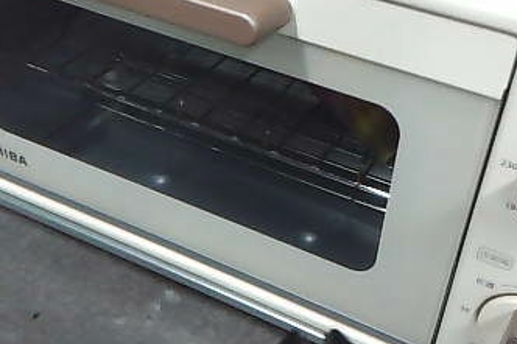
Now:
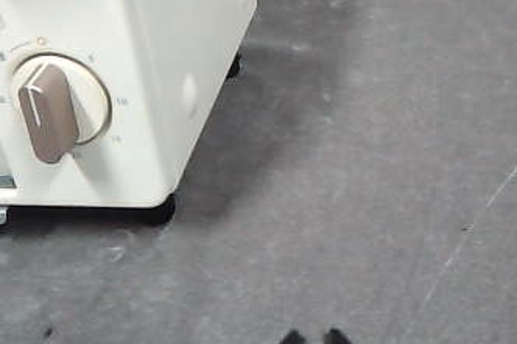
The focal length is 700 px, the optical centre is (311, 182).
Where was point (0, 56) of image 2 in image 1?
[490, 285]
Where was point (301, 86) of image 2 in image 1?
out of view
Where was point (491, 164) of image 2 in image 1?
out of view
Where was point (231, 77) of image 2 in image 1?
out of view
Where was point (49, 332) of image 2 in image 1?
out of view
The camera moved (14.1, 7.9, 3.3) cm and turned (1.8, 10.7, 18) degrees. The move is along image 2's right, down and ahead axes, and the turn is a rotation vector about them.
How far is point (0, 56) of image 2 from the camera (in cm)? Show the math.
Match in image 1: (490, 285)
Lens distortion: small
Corrected for the turn = (490, 285) rotated by (-1.8, -10.7, -18) degrees = (384, 265)
Parallax in x = 384 − 0 = 384 px
Pixels from centre = 384 − 311 = 73 px
Depth = (focal length × move right − pixels from centre × move ahead) ÷ parallax = (700 × 14.1 − 73 × 3.3) ÷ 384 = (9870 − 240.9) ÷ 384 = 9629.1 ÷ 384 = 25.1 cm
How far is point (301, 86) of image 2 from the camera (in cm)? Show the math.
Match in image 1: out of view, so can't triangulate
Estimated depth ≈ 42.4 cm
